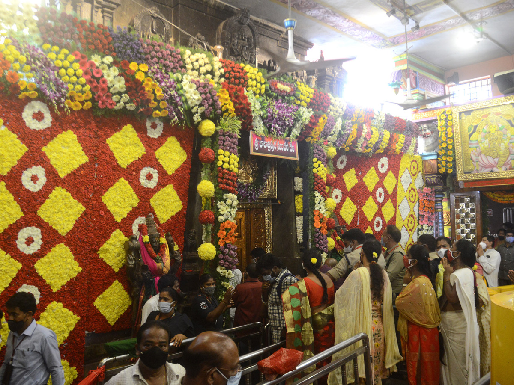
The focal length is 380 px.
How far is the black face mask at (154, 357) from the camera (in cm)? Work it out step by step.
Endpoints: (144, 363), (167, 352)
True size ~ 16.6 cm
Size in the image = sqrt((167 - 144)**2 + (363 - 352)**2) = 25 px
Depth = focal length * true size / size in the image = 380 * 16.6 / 25 = 252.3 cm
